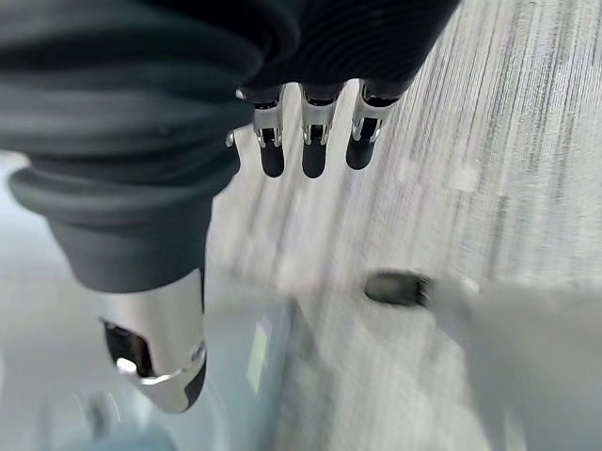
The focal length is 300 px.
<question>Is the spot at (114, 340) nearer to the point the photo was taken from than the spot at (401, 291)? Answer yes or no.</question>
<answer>Yes.</answer>
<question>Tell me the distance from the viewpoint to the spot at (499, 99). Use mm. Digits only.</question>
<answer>583</answer>
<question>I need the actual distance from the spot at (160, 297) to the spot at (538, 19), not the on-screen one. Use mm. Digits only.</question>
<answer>881</answer>
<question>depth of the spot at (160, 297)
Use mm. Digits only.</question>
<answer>67</answer>
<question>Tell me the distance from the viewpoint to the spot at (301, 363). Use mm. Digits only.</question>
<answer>640</answer>
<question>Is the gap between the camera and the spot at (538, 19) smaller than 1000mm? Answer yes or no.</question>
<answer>Yes.</answer>
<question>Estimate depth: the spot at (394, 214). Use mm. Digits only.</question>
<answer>617</answer>
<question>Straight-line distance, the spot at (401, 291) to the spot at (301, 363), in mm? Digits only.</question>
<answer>260</answer>
